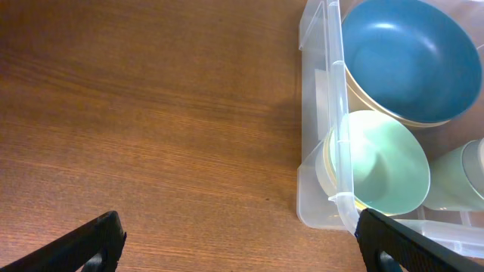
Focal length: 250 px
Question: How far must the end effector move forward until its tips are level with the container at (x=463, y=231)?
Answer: About 8 cm, forward only.

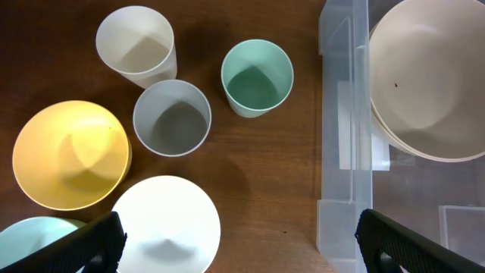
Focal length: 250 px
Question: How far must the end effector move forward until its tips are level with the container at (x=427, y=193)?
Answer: About 20 cm, forward only.

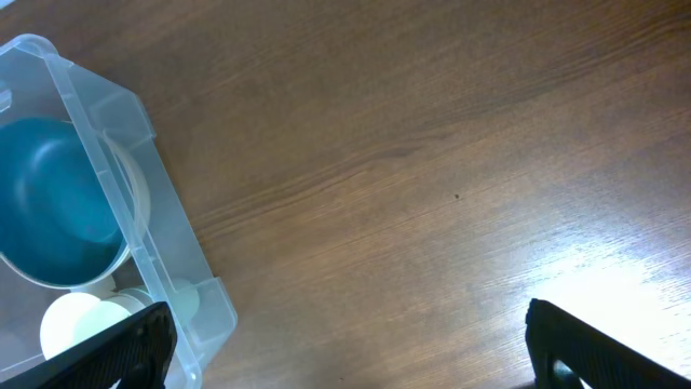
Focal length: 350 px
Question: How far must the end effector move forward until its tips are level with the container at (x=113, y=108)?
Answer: About 34 cm, forward only.

